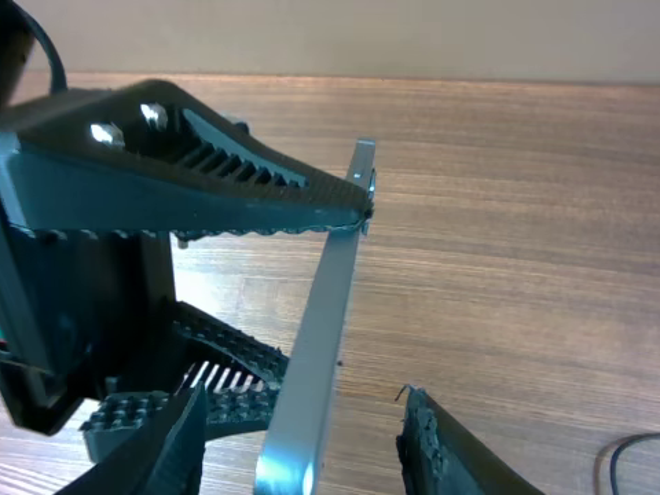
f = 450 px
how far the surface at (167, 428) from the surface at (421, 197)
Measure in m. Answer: 0.456 meters
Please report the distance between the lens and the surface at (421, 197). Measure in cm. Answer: 50.1 centimeters
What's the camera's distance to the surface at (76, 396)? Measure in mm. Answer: 149 millimeters
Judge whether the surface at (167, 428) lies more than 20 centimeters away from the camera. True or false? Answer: false
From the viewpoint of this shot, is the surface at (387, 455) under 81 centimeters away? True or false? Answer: true
